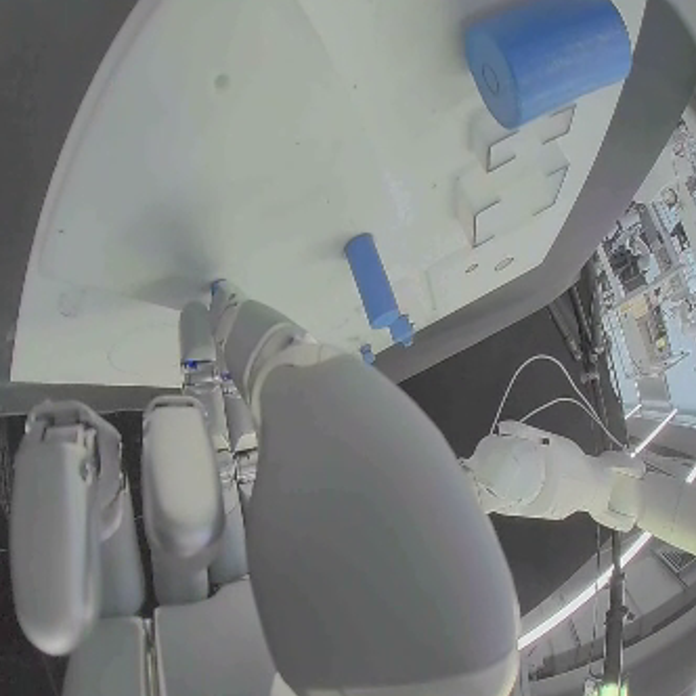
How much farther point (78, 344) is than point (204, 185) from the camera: 0.032 metres.
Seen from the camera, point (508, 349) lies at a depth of 0.708 metres.
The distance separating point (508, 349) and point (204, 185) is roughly 0.783 metres.
